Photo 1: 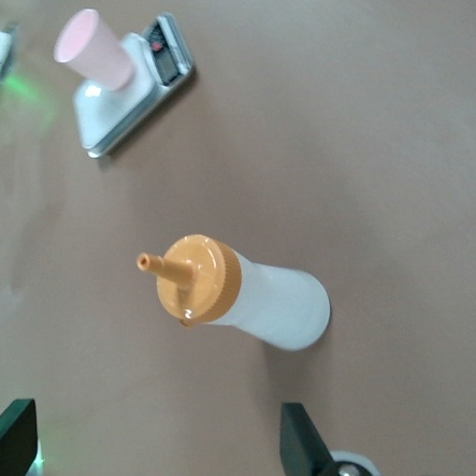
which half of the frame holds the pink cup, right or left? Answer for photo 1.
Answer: Left.
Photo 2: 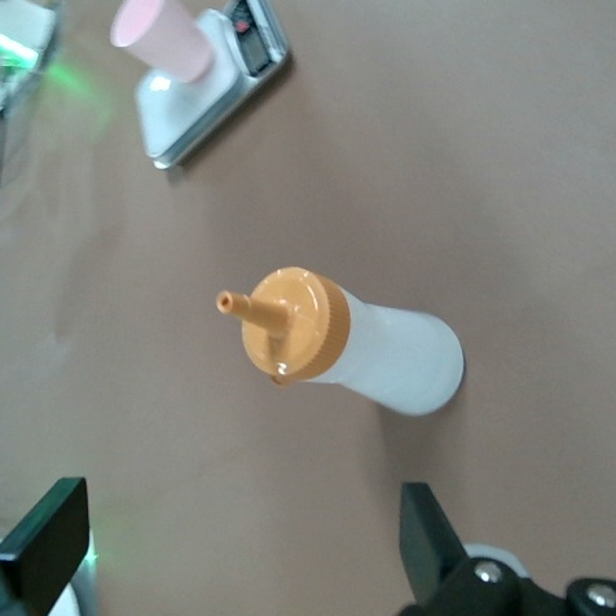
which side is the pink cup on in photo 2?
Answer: Left.
